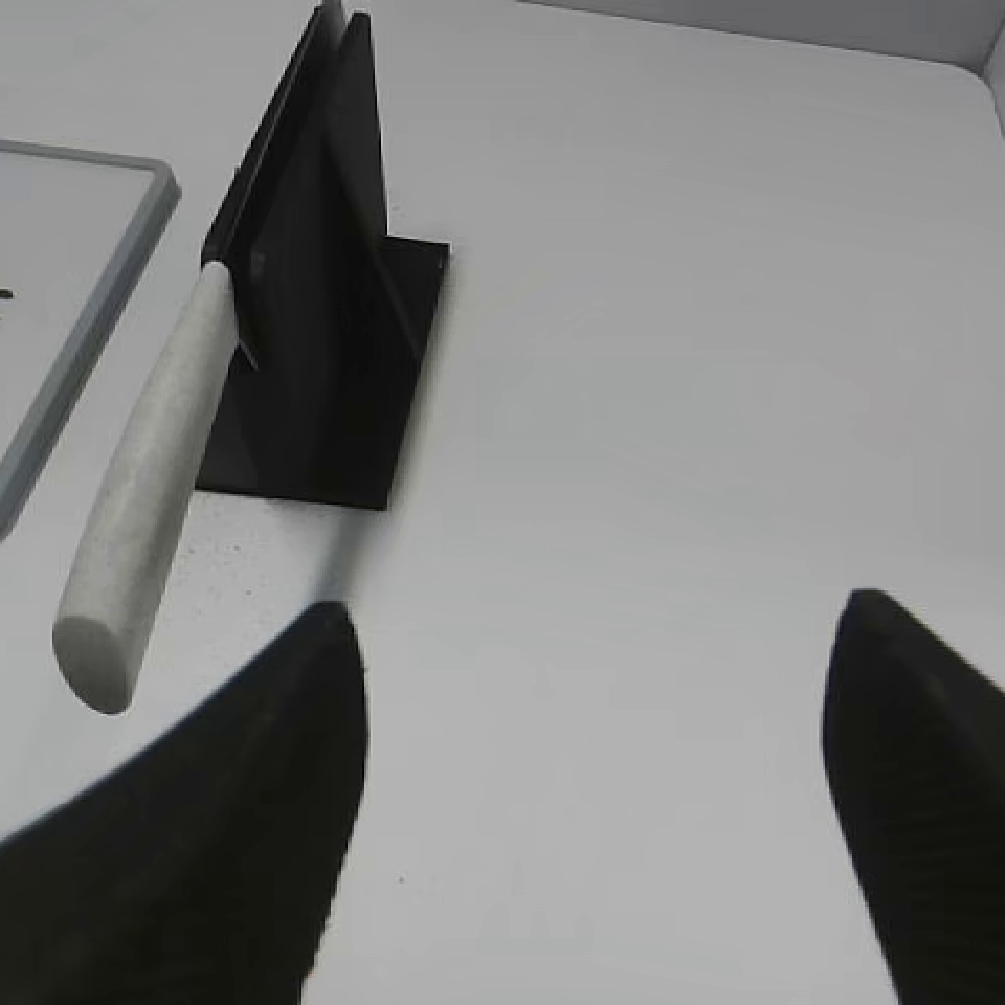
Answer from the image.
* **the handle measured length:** 5.2 in
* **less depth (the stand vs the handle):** the handle
